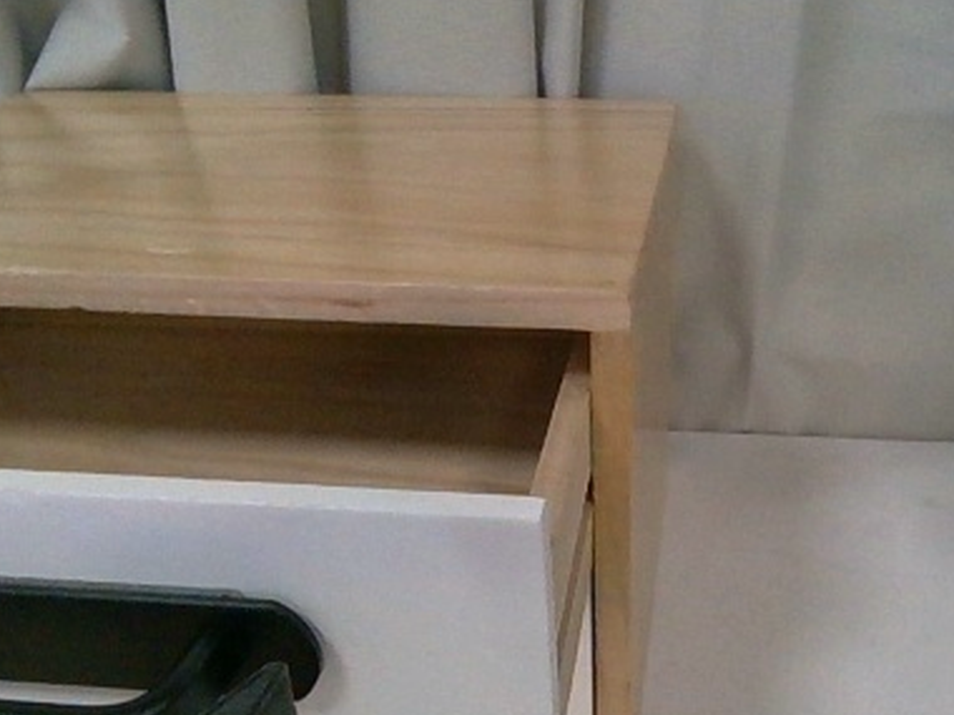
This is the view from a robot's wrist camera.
Query: how far the handle at pixel (26, 668) from gripper fingers
Result: 0.194 m, roughly.
Query: From the wrist camera, does the drawer at pixel (302, 580) show up left or right of the gripper?
Result: Left, as far as I can tell.
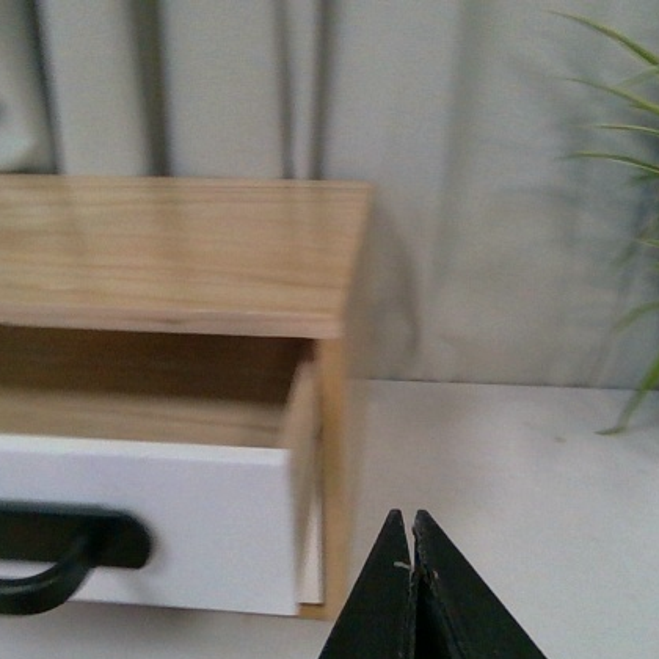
Query: how far the drawer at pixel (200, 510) from gripper fingers
Result: 0.137 m, roughly.
